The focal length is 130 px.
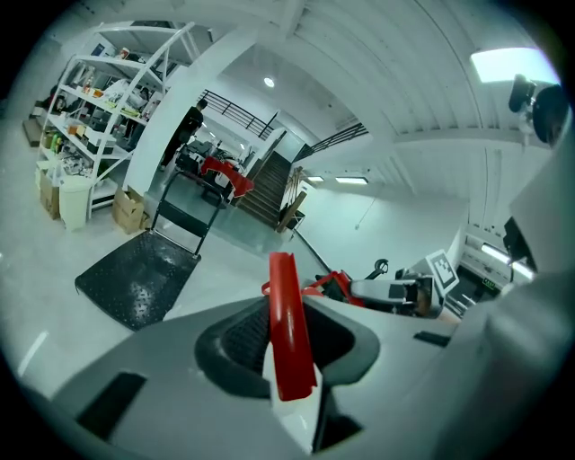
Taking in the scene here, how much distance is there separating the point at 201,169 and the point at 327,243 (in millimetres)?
3398

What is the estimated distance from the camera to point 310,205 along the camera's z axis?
5.586 meters

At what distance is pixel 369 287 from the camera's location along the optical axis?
0.159m

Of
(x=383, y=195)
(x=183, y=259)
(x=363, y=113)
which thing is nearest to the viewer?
(x=183, y=259)

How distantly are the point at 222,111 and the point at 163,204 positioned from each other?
7.447 m

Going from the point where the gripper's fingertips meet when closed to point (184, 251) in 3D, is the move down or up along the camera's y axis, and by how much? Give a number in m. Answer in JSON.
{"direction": "down", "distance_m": 0.150}

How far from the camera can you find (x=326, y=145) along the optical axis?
14.131 ft

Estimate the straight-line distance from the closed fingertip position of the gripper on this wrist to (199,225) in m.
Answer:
1.208

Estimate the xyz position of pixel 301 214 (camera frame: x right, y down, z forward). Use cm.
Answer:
(48.0, -46.4, 402.6)

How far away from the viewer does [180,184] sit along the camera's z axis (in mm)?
2159

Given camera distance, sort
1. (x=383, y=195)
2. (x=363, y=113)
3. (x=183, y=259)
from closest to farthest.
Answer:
(x=183, y=259) < (x=363, y=113) < (x=383, y=195)

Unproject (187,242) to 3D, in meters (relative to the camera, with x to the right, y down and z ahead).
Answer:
(-1.190, 0.152, 1.431)

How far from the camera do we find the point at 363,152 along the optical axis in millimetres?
2079

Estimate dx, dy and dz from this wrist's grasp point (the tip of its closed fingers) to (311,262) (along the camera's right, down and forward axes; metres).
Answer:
(0.579, 0.703, 2.885)

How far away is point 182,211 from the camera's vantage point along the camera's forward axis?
987mm

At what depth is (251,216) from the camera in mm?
3411

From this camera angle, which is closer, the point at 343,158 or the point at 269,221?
the point at 343,158

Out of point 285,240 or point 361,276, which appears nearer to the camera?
point 361,276

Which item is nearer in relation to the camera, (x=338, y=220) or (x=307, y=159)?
(x=338, y=220)

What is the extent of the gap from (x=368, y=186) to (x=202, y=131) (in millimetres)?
8738

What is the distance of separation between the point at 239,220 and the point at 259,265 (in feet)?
3.853

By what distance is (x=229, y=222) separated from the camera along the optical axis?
85.69 inches

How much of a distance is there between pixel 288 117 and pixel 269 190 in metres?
5.468

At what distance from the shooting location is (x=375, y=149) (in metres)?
1.802

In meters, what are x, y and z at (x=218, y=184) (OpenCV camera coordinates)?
(-1.642, -1.112, 3.048)

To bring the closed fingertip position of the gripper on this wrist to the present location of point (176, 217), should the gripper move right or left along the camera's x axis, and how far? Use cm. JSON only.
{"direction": "left", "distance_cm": 94.8}

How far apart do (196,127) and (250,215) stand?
7.734 feet
